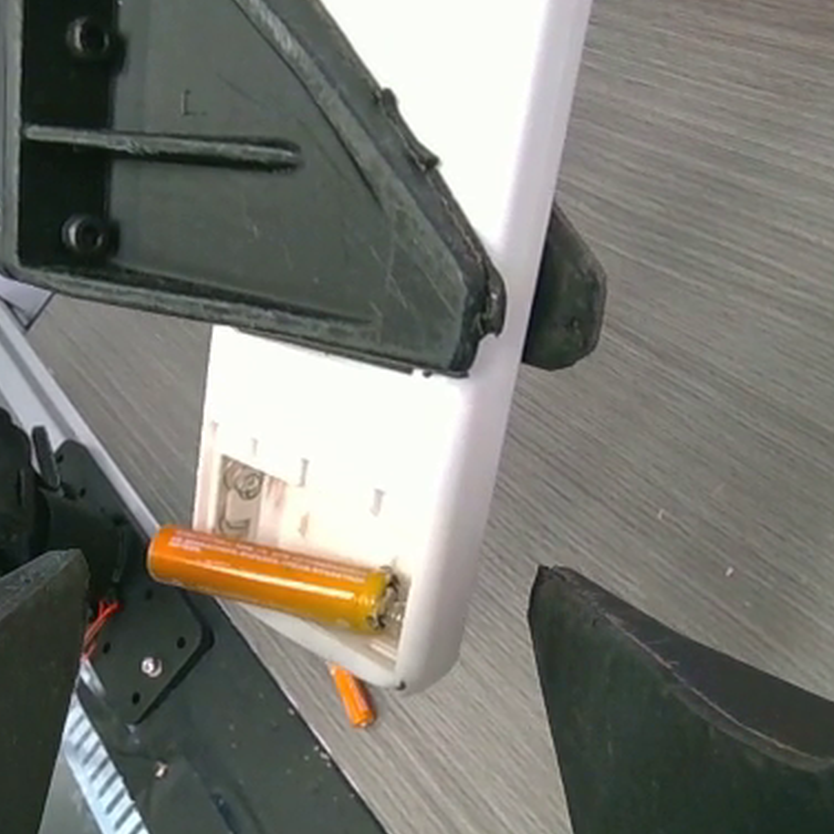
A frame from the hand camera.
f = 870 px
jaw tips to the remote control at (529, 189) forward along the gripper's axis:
0.6 inches
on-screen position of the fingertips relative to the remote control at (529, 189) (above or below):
below
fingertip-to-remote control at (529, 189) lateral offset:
1.1 inches right
